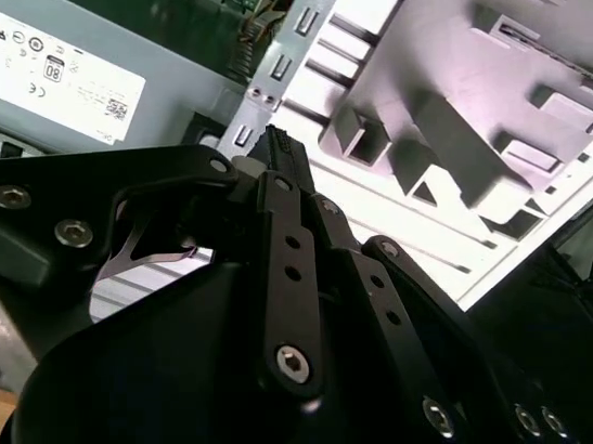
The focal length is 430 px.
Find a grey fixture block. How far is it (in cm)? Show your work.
Position in the image: (494, 192)
Edge pixels: (451, 174), (484, 141)
Size in pixels = sqrt((484 - 451)^2 + (174 - 141)^2) = 47 px
Physical size ≈ 2.9 cm
Depth = focal length * physical size / size in pixels = 430 * 2.9 / 47 = 26.5 cm
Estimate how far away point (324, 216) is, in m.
0.123
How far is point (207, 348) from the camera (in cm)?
7.1
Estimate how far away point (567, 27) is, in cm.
32.6
